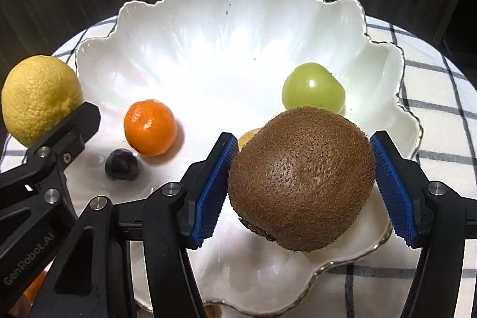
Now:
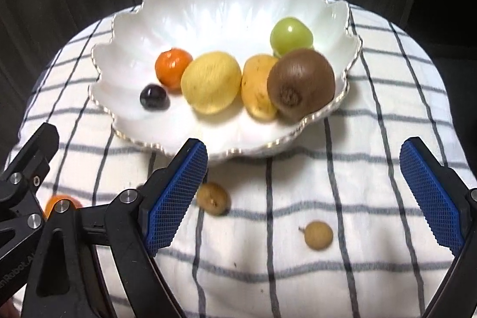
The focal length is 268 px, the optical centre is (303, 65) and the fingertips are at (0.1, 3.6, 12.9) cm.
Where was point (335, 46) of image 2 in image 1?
[378, 111]
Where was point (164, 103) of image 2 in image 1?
[135, 175]
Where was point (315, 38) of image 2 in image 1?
[348, 91]
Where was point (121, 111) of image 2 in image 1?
[80, 183]
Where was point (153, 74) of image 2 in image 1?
[122, 133]
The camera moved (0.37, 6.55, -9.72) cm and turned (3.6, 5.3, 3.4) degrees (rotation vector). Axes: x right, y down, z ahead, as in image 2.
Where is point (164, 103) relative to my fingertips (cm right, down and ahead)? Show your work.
In image 1: (135, 175)
Lens distortion: too large to triangulate
Depth by eye ≈ 24.6 cm
Right of the camera ≈ -14.2 cm
Down from the camera ≈ 4.0 cm
Offset = (right, down, depth) - fingertips = (-14.2, 4.0, 24.6) - (0.1, 3.6, 12.9) = (-14.3, 0.4, 11.7) cm
Is that point where the fingertips would close? no
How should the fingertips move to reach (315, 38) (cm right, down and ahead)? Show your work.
In image 1: (348, 91)
Lens distortion: small
Corrected for the turn = (348, 91) rotated by (-3.6, -5.3, -3.4) degrees = (325, 106)
Disparity in y = 106 - 38 = 68 px
Pixels from centre = 106 - 65 = 41 px
Depth = (focal length * move down - pixels from centre * move ahead) / disparity = (268 * 6.55 - 41 * (-9.72)) / 68 = (1755.4 - (-398.52)) / 68 = 2153.92 / 68 = 31.7 cm
Right of the camera = (x - centre x) * depth / focal length = (315 - 303) * 31.7 / 268 = 1.4 cm
Down from the camera = (y - centre y) * depth / focal length = (38 - 65) * 31.7 / 268 = -3.2 cm
Offset = (right, down, depth) - fingertips = (1.4, -3.2, 31.7) - (0.1, 3.6, 12.9) = (1.3, -6.8, 18.8) cm
Is that point where the fingertips would close? no
